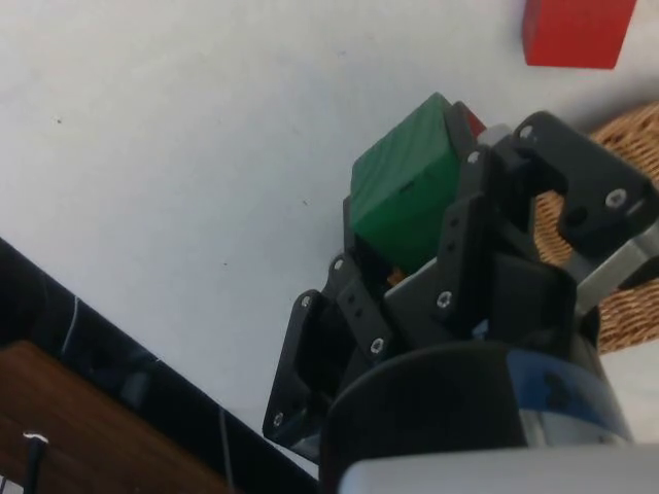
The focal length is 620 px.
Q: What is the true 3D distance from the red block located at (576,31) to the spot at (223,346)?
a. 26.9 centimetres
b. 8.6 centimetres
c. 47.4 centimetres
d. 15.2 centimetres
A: c
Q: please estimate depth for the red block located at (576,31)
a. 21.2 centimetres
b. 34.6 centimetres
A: b
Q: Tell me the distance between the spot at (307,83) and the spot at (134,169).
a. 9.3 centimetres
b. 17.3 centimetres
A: b
